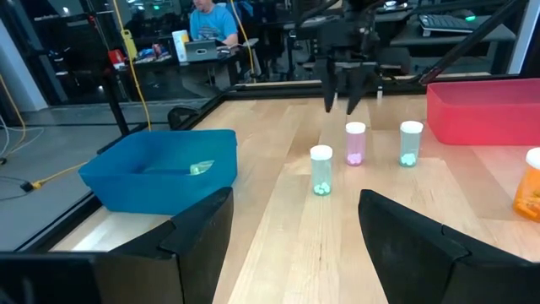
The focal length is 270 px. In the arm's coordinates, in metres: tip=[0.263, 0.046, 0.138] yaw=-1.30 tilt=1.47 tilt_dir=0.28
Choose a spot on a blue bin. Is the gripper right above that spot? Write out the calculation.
Blue bin: at (141, 181)
Where the gripper would land: below the picture
Error right in the picture ≈ -0.177 m
Error up in the picture ≈ 0.187 m
Picture right, in the arm's axes = (cos(yaw), sin(yaw)) = (cos(-1.30), sin(-1.30)) = (0.267, -0.964)
Picture up, in the arm's axes = (-sin(yaw), cos(yaw)) = (0.964, 0.267)
Move = error right × picture right + error up × picture up = -0.177 × (0.267, -0.964) + 0.187 × (0.964, 0.267) = (0.133, 0.221) m
Target = tip + move = (0.263, 0.046) + (0.133, 0.221) = (0.396, 0.267) m
Distance to move = √(0.133² + 0.221²) = 0.258 m
Lined up (within 0.02 m)? 0.258 ≥ 0.02, so no
